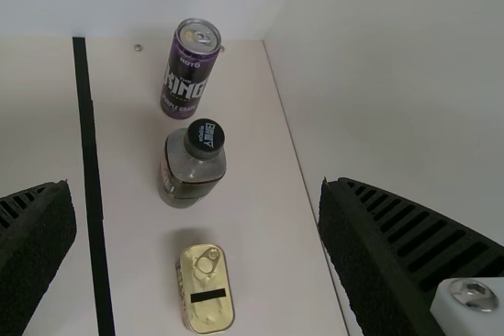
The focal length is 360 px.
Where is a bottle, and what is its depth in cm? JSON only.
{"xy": [195, 158], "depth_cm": 37.0}
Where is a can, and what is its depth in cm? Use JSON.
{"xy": [196, 39], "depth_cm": 42.2}
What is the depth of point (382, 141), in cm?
41.6
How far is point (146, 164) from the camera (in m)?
0.507
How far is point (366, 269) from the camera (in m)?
0.081
